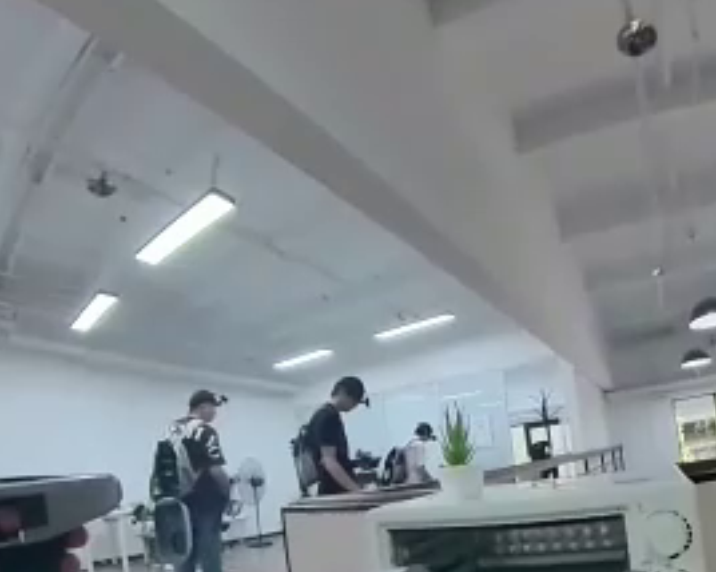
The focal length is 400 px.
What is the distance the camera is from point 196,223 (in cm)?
297.7

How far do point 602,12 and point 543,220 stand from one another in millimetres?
1980

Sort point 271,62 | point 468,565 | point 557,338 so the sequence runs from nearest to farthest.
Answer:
point 468,565 → point 271,62 → point 557,338

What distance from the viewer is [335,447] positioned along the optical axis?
2.699 meters

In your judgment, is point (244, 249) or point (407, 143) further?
point (244, 249)

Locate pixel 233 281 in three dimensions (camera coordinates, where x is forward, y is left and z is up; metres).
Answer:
(5.656, 1.608, 0.074)

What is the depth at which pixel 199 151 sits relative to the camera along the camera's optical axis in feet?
11.705

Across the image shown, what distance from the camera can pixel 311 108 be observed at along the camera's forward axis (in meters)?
1.384

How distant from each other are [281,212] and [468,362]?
314.2cm

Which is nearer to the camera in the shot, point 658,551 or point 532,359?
point 658,551

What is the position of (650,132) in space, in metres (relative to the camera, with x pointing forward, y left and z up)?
(2.850, -2.323, 1.473)

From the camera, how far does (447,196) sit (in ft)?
6.781

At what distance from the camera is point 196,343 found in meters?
6.665

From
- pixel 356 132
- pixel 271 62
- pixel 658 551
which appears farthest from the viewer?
pixel 356 132

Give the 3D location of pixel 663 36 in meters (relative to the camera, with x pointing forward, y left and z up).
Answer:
(2.147, -1.862, 1.889)

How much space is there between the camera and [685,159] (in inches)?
118.46

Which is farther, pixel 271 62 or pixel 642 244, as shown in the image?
pixel 642 244

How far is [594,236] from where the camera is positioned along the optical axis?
4.093 metres

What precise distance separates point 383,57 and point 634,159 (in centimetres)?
276.4

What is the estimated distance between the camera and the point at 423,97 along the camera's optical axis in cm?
209.4

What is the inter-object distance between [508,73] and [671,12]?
120.6cm

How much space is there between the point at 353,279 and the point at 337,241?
0.875 metres

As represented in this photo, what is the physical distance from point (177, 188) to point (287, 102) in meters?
3.047
